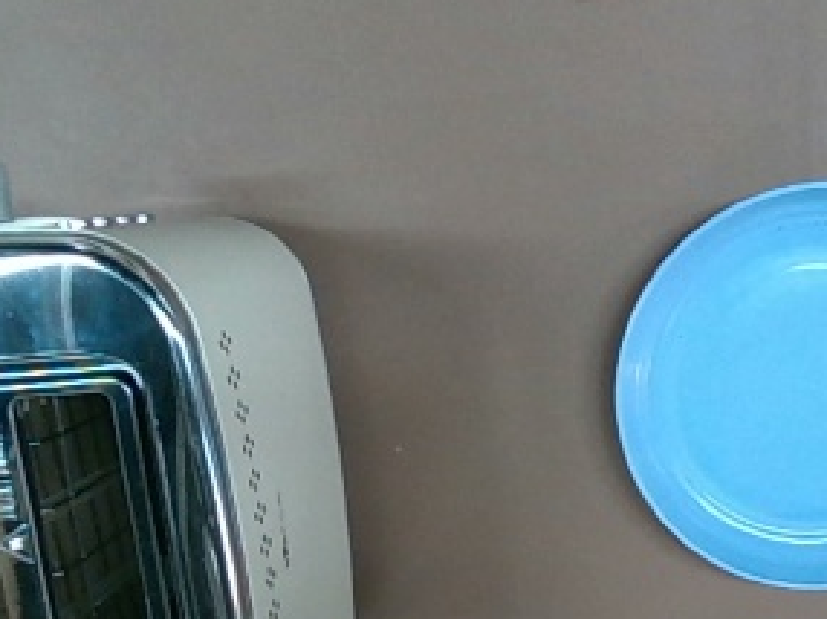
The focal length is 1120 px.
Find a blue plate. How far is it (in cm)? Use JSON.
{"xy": [822, 386], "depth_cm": 55.3}
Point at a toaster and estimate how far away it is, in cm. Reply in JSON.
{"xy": [128, 363], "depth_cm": 37.9}
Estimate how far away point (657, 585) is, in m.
0.588
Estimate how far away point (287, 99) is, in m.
0.534
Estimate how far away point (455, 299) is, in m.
0.554
